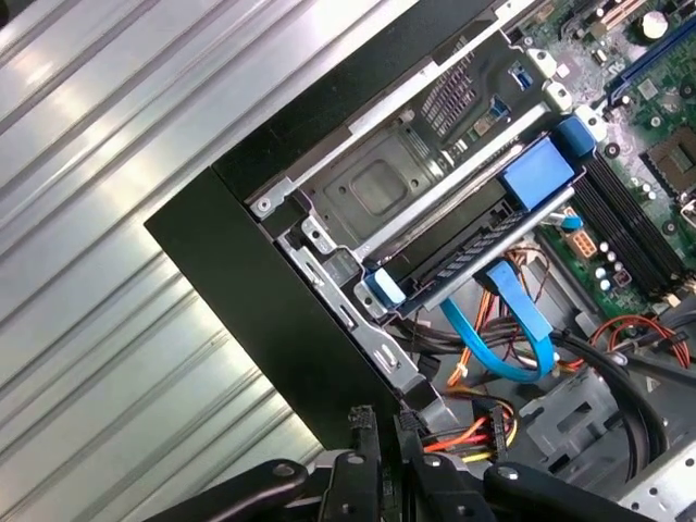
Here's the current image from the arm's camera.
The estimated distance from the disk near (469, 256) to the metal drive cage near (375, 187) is 168 mm.
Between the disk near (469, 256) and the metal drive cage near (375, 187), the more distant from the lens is the metal drive cage.
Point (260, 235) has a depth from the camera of 173 mm.
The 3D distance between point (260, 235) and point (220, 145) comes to 208 mm.
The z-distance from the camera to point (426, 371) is 291 mm.
